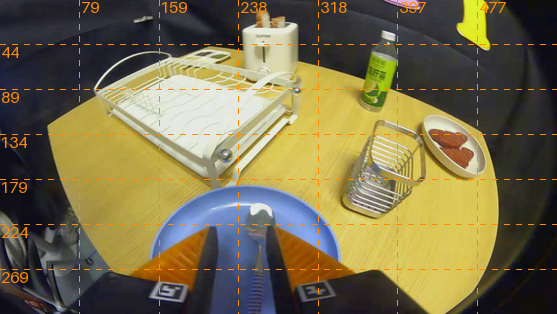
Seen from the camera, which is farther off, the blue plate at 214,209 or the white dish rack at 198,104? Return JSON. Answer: {"answer": "white dish rack"}
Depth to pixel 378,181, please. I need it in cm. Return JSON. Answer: {"answer_cm": 28}
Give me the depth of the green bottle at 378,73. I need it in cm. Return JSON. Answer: {"answer_cm": 38}
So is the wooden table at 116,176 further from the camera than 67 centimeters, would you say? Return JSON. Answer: {"answer": false}
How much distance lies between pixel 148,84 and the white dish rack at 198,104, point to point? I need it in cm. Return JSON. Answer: {"answer_cm": 24}
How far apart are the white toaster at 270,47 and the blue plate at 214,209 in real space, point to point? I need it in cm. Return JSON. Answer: {"answer_cm": 40}
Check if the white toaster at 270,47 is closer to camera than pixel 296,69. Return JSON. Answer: {"answer": true}
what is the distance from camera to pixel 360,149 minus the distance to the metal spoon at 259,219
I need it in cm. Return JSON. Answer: {"answer_cm": 13}
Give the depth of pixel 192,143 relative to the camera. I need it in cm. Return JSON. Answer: {"answer_cm": 34}
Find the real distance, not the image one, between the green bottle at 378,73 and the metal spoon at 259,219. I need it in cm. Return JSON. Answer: {"answer_cm": 39}
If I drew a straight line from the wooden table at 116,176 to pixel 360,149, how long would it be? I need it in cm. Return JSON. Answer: {"answer_cm": 43}
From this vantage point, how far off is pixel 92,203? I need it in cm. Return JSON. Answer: {"answer_cm": 24}
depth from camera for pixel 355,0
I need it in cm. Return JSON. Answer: {"answer_cm": 45}
